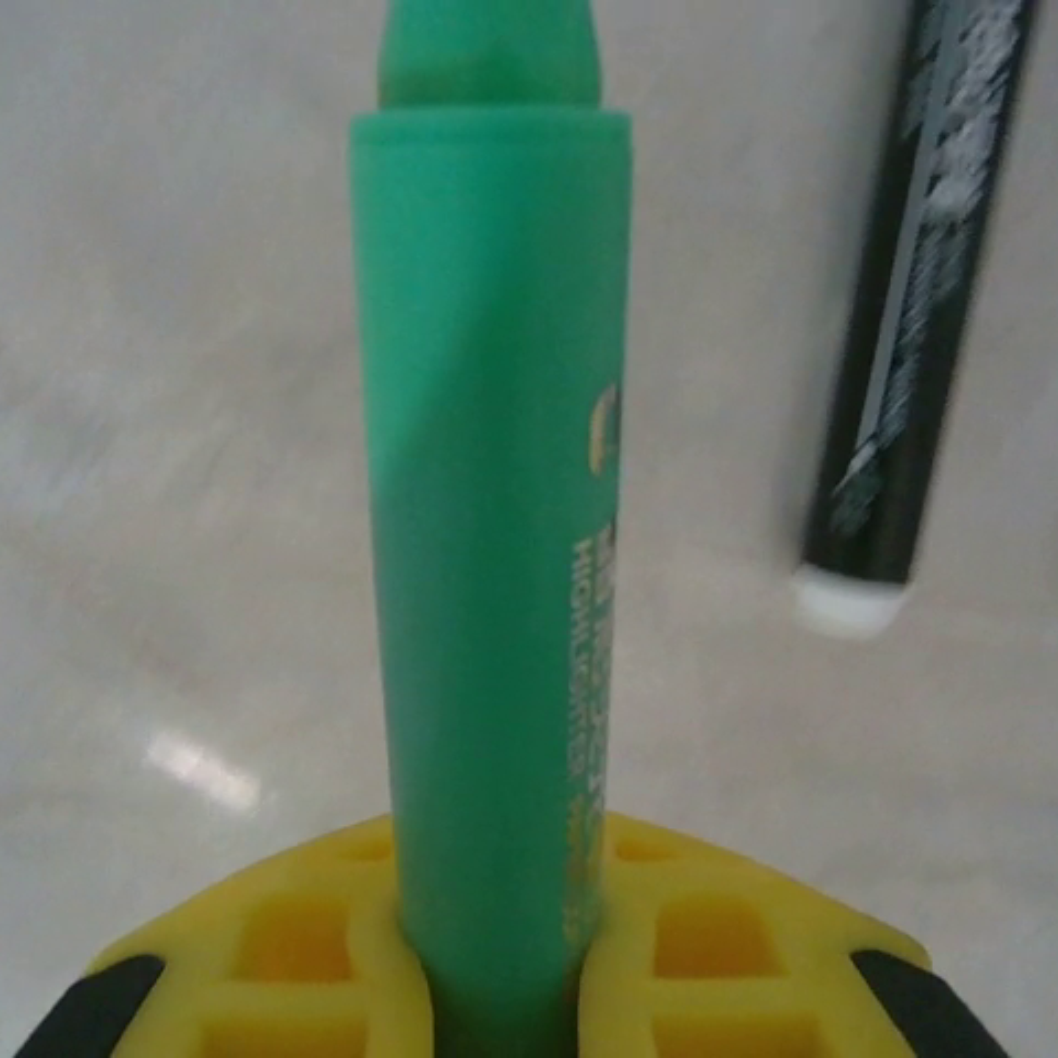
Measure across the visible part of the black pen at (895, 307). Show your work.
Physical size ≈ 1.4 cm
Opposite edges: (853, 299), (965, 322)
Size in pixels = √((965 - 853)² + (322 - 299)²) = 114 px
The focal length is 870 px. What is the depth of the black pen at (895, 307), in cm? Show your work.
Depth = focal length × physical size / size in pixels = 870 × 1.4 / 114 = 10.7 cm
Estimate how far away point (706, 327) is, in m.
0.123
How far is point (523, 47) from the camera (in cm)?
6.4
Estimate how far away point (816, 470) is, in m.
0.127
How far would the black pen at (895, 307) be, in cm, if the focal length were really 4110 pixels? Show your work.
Depth = focal length × physical size / size in pixels = 4110 × 1.4 / 114 = 50.5 cm
